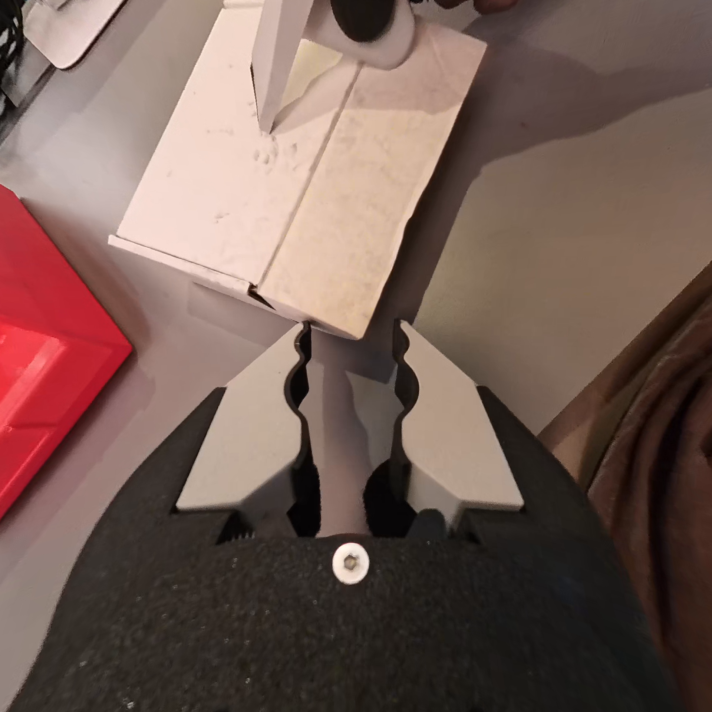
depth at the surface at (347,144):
0.14 metres
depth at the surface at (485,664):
0.04 metres
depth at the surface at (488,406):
0.09 metres
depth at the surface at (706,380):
0.15 metres
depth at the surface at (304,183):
0.14 metres
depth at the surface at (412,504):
0.07 metres
